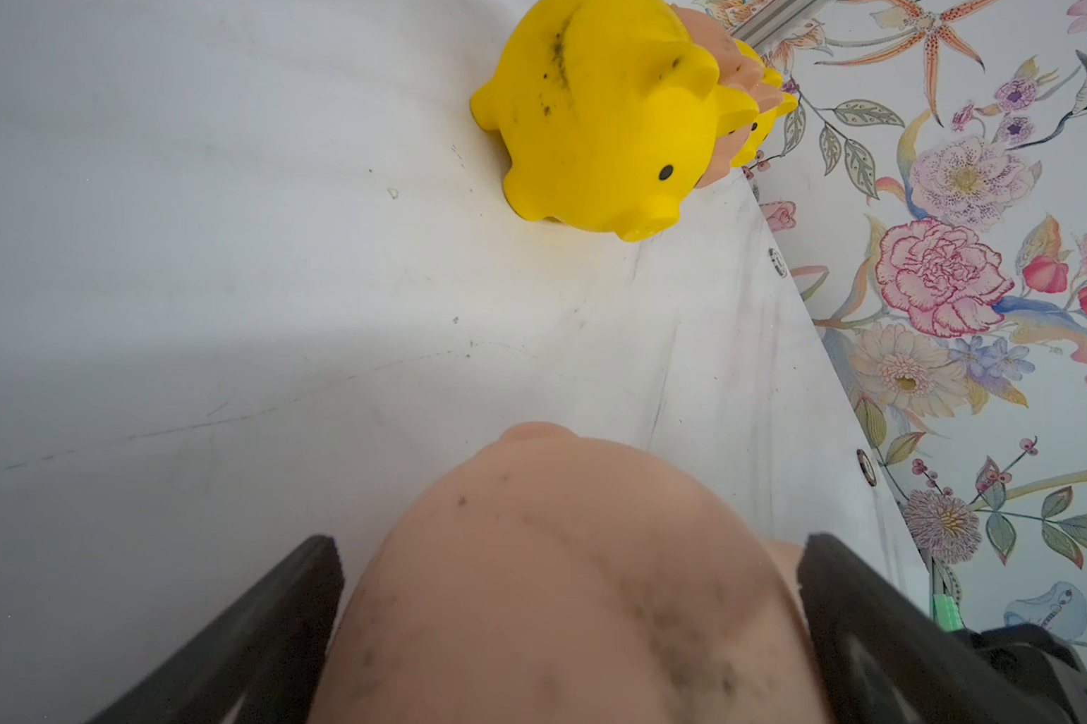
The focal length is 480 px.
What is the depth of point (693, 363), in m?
0.321
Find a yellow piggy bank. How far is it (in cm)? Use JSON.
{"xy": [608, 103], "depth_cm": 18.9}
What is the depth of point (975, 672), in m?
0.063
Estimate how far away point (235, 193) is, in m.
0.138
